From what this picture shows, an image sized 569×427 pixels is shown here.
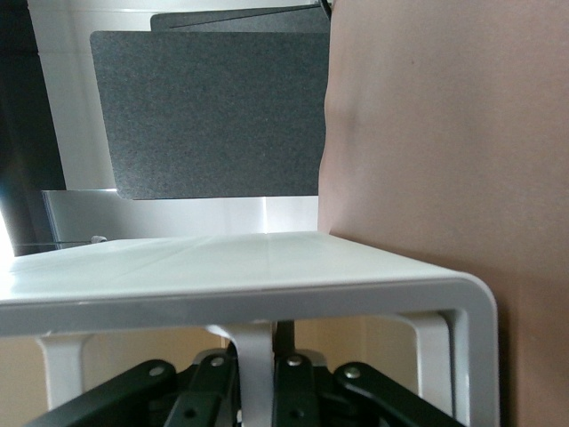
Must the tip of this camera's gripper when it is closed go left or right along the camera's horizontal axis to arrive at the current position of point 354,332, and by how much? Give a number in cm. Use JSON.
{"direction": "right", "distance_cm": 4.6}

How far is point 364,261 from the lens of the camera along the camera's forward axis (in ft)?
0.526

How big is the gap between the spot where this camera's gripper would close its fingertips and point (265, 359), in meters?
0.049

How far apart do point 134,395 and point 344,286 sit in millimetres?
71

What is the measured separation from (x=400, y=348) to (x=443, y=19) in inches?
6.10

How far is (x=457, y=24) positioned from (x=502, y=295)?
11.9cm

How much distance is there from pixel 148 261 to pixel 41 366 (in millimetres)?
70

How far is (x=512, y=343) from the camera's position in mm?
123

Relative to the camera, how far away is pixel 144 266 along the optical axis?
0.179m

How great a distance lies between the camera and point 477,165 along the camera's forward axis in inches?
5.58

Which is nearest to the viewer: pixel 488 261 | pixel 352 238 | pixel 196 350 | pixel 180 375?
pixel 180 375

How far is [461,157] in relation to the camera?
0.503 ft

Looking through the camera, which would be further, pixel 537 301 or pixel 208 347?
pixel 208 347

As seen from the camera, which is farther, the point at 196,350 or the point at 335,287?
the point at 196,350

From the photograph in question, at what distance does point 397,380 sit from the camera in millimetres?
151

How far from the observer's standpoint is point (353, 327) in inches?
7.11

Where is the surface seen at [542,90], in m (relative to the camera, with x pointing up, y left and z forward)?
(0.040, -0.080, 0.108)

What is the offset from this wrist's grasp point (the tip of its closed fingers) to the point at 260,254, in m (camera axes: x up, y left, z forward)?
(0.040, 0.005, 0.038)

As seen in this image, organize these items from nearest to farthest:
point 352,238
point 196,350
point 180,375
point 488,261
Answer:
point 180,375 < point 488,261 < point 196,350 < point 352,238

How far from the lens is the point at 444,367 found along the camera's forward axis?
5.02 inches

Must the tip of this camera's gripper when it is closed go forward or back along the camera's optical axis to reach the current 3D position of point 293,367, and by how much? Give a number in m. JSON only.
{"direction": "back", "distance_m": 0.049}

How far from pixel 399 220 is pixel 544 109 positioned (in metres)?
0.125

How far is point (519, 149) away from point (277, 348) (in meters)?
0.112

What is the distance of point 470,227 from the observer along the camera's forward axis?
0.484 feet

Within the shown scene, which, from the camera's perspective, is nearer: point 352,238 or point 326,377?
point 326,377

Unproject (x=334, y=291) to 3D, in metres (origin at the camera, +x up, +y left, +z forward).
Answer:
(-0.024, -0.016, 0.113)

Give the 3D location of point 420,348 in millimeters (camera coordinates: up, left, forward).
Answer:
(-49, -50, 128)
